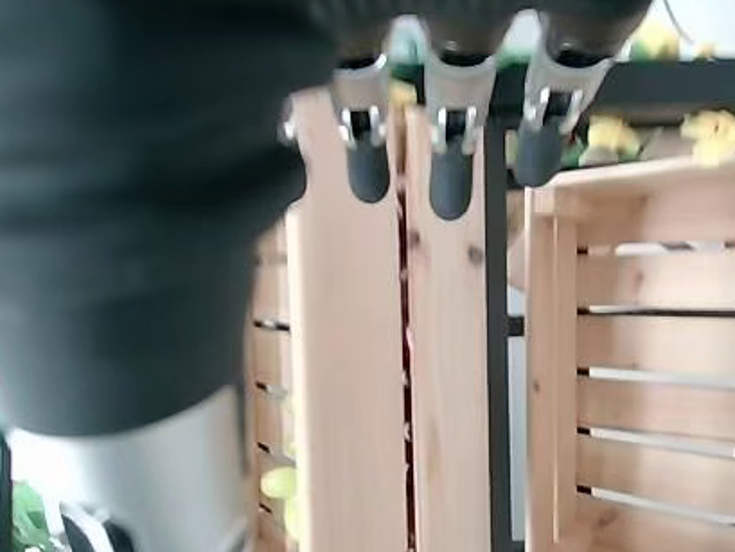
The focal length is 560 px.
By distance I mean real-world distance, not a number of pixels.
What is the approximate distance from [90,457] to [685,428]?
0.605m

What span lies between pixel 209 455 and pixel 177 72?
4.1 cm

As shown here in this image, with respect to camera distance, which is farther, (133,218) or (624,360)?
(624,360)

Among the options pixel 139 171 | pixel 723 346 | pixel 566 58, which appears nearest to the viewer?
pixel 139 171

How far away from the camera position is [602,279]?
2.022ft

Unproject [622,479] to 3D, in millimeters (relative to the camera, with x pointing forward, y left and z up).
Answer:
(567, -264, -210)

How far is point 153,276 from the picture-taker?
2.14 inches

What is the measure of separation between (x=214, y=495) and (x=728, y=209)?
0.608m

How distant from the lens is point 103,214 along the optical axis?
5.0cm

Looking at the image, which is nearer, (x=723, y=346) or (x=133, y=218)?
(x=133, y=218)

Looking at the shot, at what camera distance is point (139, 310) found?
0.181ft

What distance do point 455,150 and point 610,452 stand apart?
52.2cm

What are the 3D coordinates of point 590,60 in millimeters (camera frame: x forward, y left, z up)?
(128, -49, 47)

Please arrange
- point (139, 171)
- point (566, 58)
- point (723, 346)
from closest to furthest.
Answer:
point (139, 171) → point (566, 58) → point (723, 346)

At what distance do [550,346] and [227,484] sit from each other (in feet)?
1.771

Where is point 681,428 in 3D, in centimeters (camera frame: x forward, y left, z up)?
(54.4, -31.0, -15.1)

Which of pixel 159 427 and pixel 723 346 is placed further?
pixel 723 346

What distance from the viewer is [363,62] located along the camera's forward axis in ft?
0.446

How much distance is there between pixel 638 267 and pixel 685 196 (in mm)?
80

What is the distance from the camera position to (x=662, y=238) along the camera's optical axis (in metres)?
0.584

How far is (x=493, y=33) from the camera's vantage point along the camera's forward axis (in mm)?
122

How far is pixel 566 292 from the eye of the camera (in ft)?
1.966

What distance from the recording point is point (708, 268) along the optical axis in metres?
0.552
